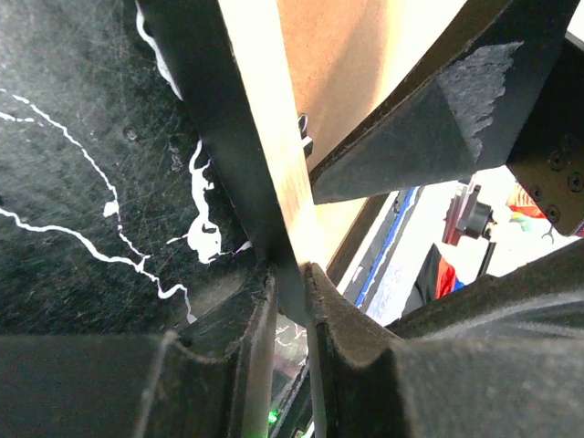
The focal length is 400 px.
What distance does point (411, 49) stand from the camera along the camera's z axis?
0.625 feet

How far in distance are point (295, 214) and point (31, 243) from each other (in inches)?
2.63

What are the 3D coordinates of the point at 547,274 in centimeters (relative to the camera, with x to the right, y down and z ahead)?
(5.0, 1.1, 7.6)

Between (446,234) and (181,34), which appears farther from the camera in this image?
(446,234)

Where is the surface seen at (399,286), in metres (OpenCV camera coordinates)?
(0.170, 0.107, 0.623)

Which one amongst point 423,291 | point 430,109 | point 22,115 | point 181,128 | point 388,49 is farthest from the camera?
point 423,291

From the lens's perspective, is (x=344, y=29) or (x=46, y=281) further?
(x=344, y=29)

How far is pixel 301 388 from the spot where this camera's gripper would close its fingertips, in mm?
201

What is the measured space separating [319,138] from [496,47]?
0.061m

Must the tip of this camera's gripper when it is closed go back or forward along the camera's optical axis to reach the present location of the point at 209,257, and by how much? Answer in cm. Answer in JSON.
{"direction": "back", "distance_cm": 2.5}

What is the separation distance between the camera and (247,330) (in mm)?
83

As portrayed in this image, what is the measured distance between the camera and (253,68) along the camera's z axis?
7.7cm

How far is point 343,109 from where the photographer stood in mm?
151

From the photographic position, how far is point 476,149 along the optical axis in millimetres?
141

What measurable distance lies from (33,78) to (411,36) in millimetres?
169

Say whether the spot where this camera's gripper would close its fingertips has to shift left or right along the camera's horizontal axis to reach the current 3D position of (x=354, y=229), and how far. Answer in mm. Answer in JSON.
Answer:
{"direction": "right", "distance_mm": 34}

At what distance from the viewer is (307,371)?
0.310 metres

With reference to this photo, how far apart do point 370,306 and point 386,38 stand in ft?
1.070

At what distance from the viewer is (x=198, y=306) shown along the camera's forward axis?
0.422 feet

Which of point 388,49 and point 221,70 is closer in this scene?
point 221,70

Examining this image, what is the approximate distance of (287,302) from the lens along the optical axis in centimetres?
16.5

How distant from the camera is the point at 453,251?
1348 mm

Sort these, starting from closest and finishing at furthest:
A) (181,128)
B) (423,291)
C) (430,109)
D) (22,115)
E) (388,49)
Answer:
1. (22,115)
2. (181,128)
3. (430,109)
4. (388,49)
5. (423,291)

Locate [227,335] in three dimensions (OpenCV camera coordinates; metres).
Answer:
(-0.013, 0.023, 0.079)

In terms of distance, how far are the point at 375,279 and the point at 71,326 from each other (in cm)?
33.7

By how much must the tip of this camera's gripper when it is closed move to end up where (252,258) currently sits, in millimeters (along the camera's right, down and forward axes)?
(-14, -4, 1)
